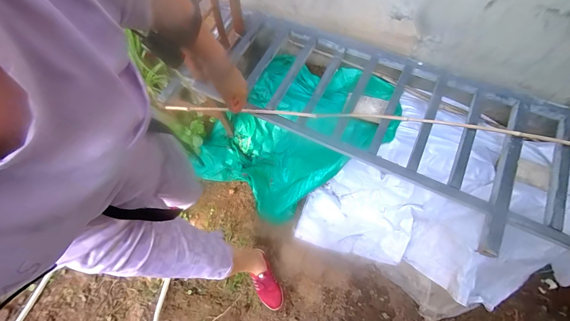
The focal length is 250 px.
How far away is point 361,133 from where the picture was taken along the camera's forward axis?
113.4cm

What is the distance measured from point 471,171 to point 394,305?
2.057 ft

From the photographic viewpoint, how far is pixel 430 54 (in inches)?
39.42

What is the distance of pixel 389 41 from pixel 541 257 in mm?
1035

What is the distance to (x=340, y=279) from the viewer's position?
109.2 centimetres

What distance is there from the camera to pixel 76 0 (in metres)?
0.20

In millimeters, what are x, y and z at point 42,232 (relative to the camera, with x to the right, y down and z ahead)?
(-215, 63, 224)

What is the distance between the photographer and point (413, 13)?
0.91 meters

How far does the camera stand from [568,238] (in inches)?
28.18

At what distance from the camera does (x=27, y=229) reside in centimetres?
21.1

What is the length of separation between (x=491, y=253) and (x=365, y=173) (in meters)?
0.50

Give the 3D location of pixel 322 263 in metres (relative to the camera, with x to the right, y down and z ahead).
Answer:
(0.167, 0.459, 1.129)

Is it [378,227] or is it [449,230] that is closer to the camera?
[449,230]

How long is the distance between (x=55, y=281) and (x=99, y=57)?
1.47 m

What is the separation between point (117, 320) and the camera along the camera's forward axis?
42.15 inches

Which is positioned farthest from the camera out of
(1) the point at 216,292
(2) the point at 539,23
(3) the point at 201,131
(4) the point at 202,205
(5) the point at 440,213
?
(3) the point at 201,131

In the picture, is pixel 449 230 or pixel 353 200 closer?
pixel 449 230

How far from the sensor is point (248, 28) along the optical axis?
3.769 feet

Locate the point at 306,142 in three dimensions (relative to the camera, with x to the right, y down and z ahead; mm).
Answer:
(105, -90, 1249)

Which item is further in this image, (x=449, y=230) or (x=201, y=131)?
(x=201, y=131)

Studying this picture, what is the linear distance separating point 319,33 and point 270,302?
1169 millimetres

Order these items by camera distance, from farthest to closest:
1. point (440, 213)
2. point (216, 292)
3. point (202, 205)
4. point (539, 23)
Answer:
point (202, 205) → point (216, 292) → point (440, 213) → point (539, 23)

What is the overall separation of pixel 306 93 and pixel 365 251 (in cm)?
79.8
